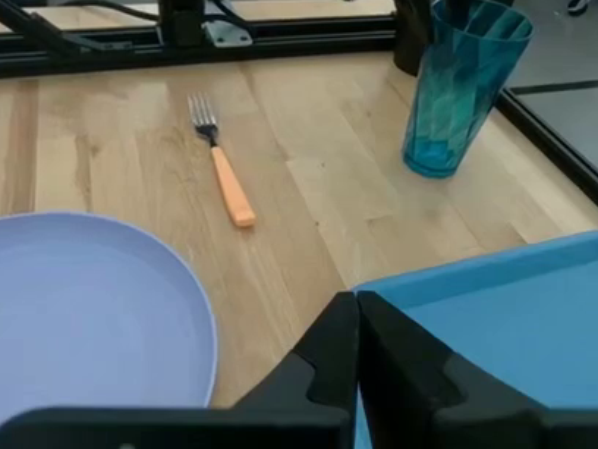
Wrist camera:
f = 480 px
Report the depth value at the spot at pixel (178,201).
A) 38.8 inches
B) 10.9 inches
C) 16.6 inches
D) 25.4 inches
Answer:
C) 16.6 inches
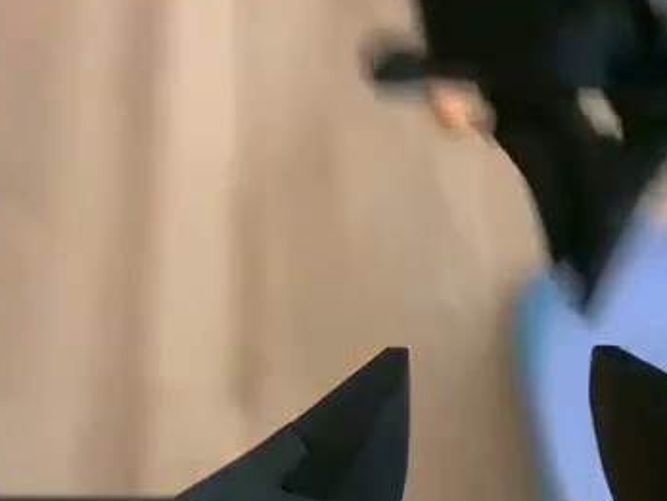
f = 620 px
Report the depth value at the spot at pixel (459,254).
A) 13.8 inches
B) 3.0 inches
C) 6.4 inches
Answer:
A) 13.8 inches
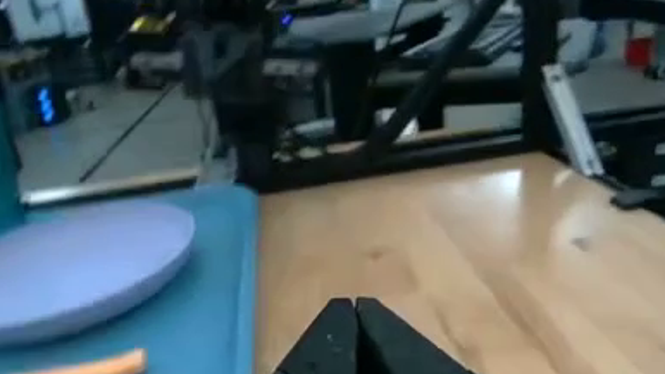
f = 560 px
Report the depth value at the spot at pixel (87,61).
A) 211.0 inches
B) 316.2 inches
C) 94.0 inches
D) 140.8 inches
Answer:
A) 211.0 inches
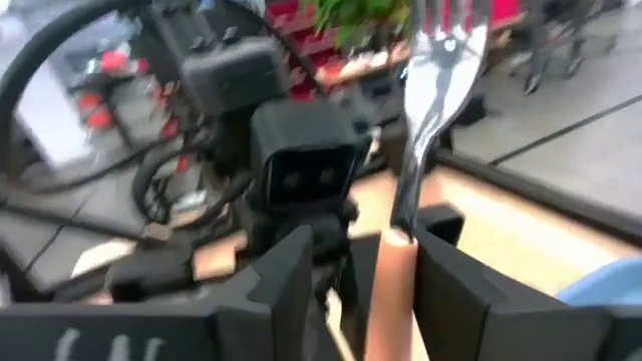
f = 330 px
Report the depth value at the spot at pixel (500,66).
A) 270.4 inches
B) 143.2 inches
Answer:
B) 143.2 inches
